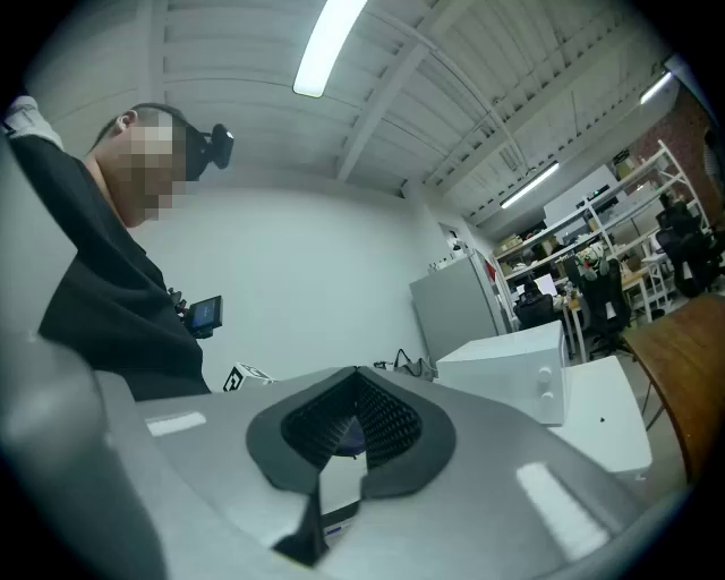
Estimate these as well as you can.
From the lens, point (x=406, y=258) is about 1619 mm away.
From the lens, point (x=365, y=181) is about 1882 mm away.
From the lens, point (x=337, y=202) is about 1495 mm away.
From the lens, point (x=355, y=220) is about 1502 mm away.
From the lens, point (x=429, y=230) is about 1794 mm away.
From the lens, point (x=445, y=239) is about 1663 mm away.
